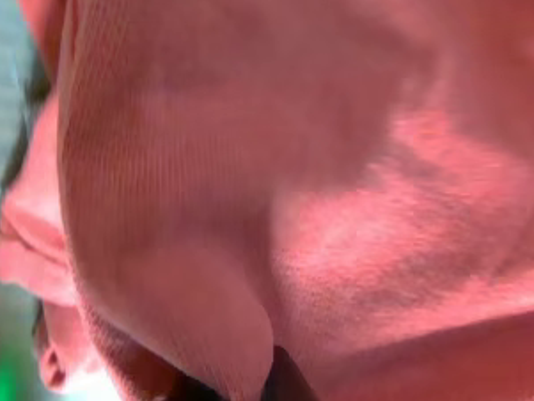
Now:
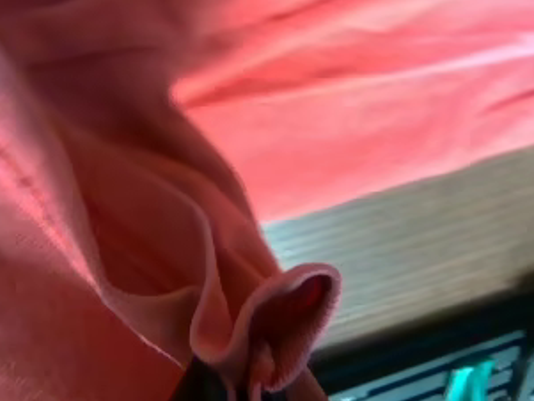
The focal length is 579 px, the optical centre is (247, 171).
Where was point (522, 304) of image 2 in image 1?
out of view
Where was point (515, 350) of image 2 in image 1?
out of view
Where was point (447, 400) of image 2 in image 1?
out of view
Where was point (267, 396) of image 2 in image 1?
on the gripper
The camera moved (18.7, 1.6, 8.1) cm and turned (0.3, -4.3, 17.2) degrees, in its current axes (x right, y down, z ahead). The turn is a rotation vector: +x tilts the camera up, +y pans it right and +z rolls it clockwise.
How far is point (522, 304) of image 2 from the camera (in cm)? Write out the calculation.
Same point in image 1: out of view, so can't triangulate
Depth by eye ≈ 30.4 cm
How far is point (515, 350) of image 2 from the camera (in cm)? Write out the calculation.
Same point in image 1: out of view, so can't triangulate
Depth by eye ≈ 30.3 cm
